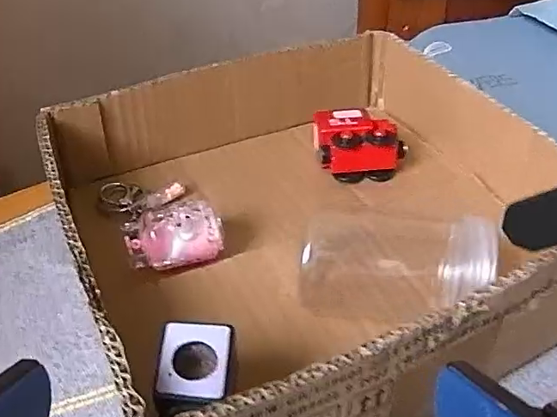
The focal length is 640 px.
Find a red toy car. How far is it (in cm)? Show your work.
Location: (355, 145)
Opposite edges: (316, 147), (403, 142)
Size in the image = √((403 - 316)² + (147 - 142)²) = 87 px
Actual size ≈ 5.5 cm
Depth = focal length · actual size / size in the image = 640 · 5.5 / 87 = 40.5 cm
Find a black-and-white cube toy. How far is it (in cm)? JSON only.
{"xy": [196, 359], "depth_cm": 24.6}
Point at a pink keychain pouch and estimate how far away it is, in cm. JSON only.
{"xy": [172, 233], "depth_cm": 33.3}
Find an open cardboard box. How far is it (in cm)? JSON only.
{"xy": [424, 353], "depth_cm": 23.6}
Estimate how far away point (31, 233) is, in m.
0.39
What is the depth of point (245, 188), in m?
0.41
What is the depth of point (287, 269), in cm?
34.1
